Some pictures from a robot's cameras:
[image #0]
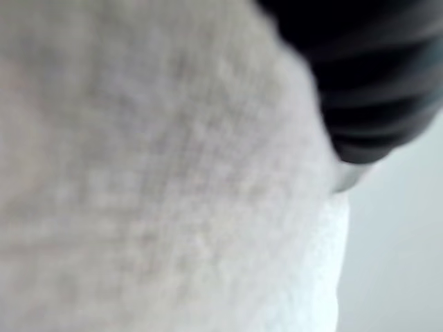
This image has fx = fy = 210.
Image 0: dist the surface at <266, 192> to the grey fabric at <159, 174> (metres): 0.030
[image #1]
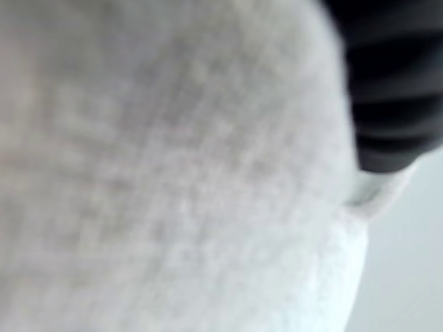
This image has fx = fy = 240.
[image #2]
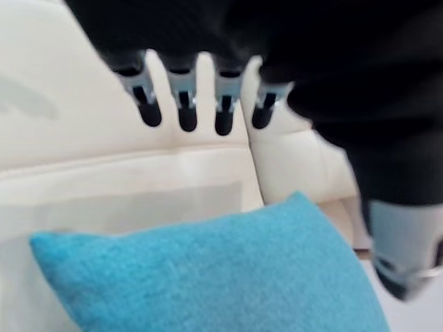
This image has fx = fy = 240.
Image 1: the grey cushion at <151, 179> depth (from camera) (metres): 0.051
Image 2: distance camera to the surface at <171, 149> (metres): 0.353
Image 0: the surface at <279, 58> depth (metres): 0.071
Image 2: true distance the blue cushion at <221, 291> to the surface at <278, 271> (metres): 0.035
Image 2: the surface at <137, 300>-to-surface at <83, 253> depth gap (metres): 0.040
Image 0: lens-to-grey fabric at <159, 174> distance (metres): 0.039
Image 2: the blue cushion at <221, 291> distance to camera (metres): 0.119
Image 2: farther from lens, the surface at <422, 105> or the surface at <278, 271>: surface at <278, 271>
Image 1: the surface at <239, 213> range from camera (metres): 0.057
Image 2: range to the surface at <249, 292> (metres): 0.122
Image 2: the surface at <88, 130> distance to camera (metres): 0.265
